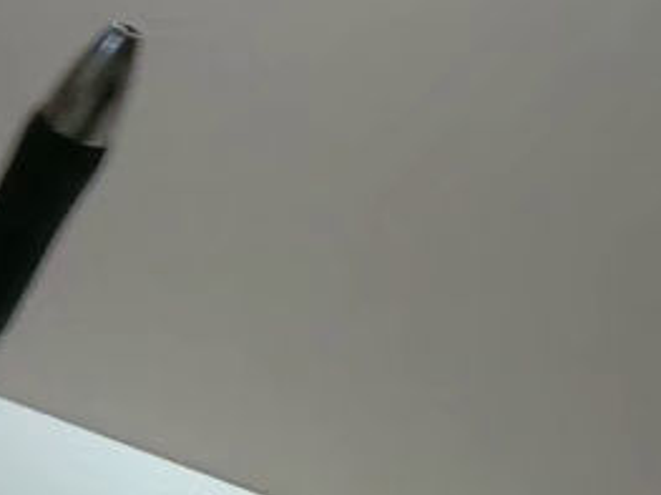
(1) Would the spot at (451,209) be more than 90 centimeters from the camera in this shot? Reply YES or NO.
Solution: NO.
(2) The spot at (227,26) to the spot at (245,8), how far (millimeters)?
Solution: Approximately 17 millimeters.
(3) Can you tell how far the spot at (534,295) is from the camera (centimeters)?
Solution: Approximately 58.1 centimeters.
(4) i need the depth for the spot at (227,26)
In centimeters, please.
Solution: Approximately 65.2 centimeters.
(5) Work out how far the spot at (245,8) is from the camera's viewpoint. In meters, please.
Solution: Approximately 0.644 meters.
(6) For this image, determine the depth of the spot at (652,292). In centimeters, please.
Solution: Approximately 54.3 centimeters.
